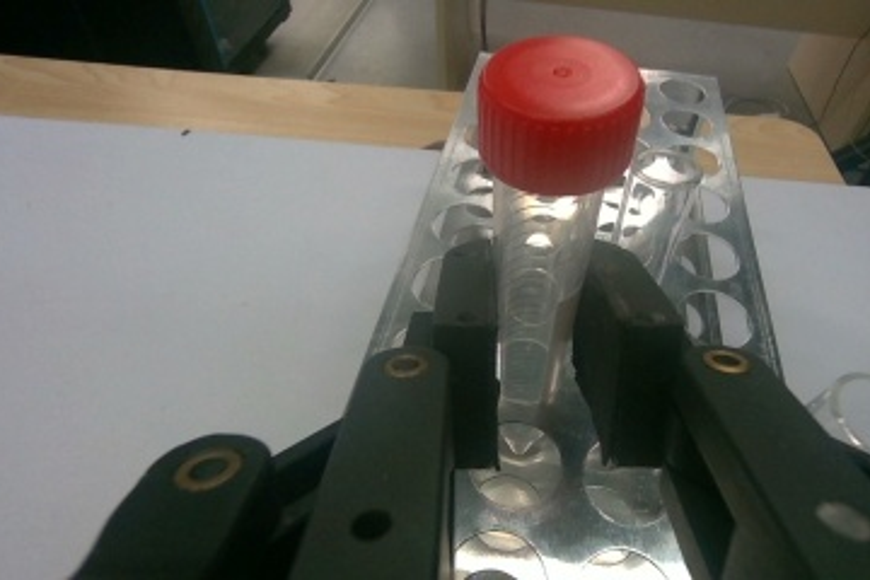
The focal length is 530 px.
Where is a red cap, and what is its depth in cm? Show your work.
Pixel: (559, 90)
Opposite edges: (479, 116), (639, 116)
Size in pixels = 639 − 479 = 160 px
Real size ≈ 2.0 cm
Depth = focal length × real size / size in pixels = 530 × 2.0 / 160 = 6.6 cm
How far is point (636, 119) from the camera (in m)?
0.066
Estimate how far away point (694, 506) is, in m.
0.072
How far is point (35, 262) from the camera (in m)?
0.234
